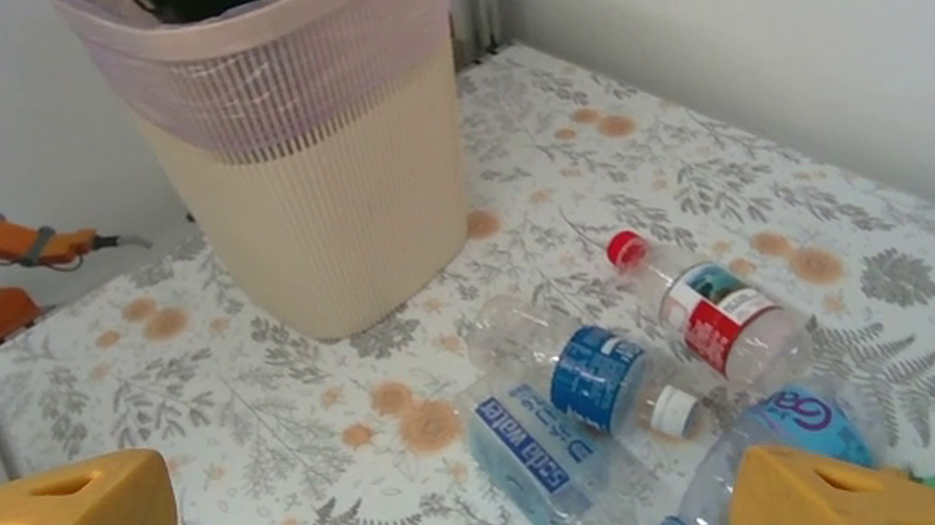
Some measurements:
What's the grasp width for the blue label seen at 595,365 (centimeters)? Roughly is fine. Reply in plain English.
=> The real width of the blue label seen at 595,365 is roughly 4 cm.
